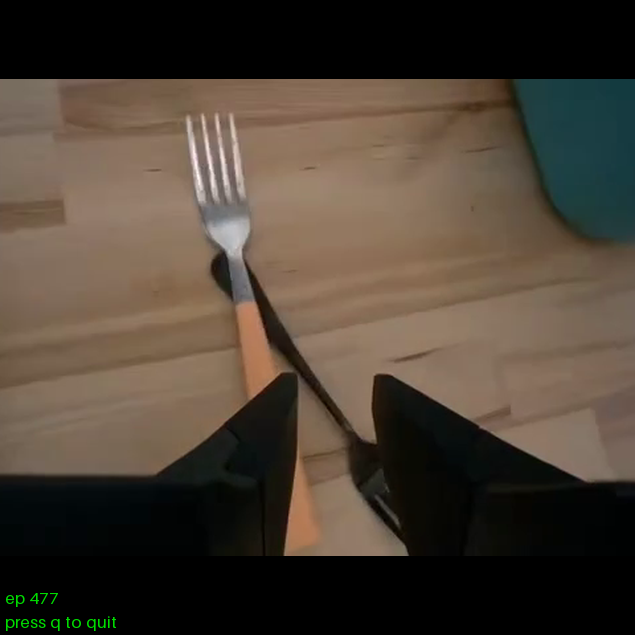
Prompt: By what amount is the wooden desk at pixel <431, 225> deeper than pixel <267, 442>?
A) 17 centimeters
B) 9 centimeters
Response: A

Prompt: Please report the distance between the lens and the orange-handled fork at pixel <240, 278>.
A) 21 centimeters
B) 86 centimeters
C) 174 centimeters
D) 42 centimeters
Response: A

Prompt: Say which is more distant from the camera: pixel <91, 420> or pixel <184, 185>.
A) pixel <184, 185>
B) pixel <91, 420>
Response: A

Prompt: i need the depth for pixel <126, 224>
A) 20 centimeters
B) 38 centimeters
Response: A

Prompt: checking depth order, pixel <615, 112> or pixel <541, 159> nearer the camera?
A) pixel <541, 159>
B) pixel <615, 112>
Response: B

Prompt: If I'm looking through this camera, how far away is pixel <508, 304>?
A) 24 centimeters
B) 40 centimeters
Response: A

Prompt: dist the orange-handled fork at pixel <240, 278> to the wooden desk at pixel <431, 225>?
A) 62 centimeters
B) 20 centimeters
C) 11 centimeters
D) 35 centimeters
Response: C

